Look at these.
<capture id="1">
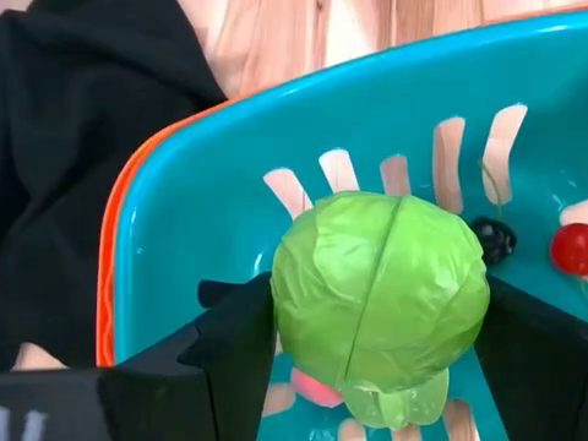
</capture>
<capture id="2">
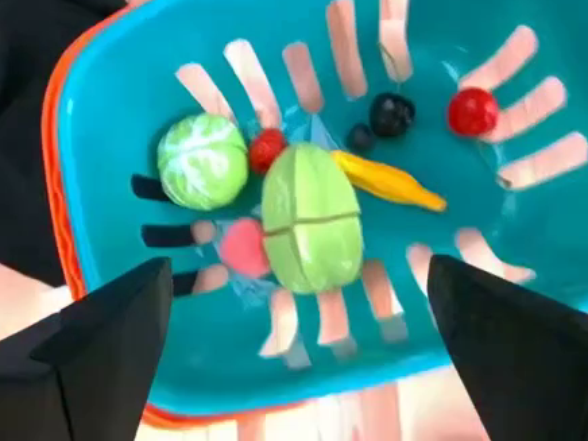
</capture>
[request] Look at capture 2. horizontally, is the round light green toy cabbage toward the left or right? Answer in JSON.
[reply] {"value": "left"}
